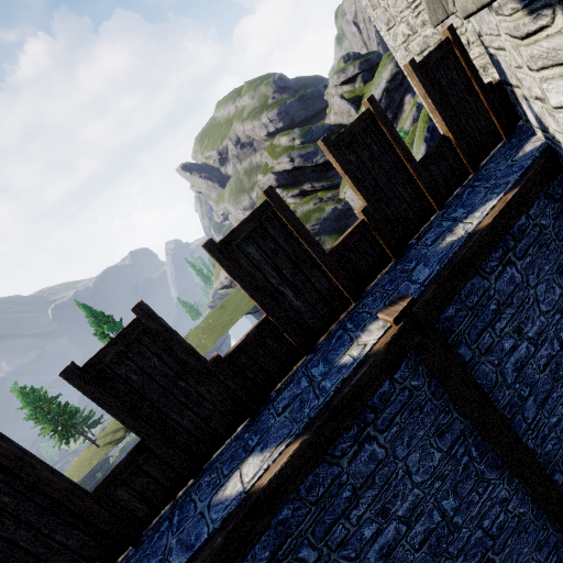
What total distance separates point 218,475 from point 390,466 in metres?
2.06

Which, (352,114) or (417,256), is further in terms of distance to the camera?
(352,114)

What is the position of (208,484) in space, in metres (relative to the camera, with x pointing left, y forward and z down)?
(0.83, 4.32, 2.33)

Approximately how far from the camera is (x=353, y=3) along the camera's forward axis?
7182 cm

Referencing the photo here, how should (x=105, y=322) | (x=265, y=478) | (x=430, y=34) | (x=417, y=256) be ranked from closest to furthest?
(x=265, y=478) < (x=417, y=256) < (x=430, y=34) < (x=105, y=322)

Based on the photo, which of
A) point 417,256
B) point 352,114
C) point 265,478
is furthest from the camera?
point 352,114

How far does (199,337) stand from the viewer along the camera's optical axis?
190 feet

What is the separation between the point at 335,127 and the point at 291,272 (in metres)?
52.8

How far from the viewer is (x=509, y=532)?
522cm

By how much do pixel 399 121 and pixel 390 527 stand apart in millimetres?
50301

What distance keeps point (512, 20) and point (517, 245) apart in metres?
2.74

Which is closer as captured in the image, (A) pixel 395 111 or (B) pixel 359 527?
(B) pixel 359 527

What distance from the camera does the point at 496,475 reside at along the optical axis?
5.00 m

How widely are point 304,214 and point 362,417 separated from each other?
49456mm

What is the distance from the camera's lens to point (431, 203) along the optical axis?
5.32 m

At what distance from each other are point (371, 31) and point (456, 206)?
86.8m

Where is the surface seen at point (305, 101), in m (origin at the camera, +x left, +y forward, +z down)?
(-5.07, 69.93, -37.29)

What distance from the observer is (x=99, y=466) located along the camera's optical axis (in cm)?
8530

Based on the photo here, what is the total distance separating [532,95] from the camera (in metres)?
4.02

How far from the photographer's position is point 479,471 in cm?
488

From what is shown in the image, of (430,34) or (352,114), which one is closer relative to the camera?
(430,34)

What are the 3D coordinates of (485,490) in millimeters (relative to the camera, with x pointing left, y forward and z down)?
(-2855, 4959, 2890)

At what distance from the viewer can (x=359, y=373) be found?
3944 millimetres
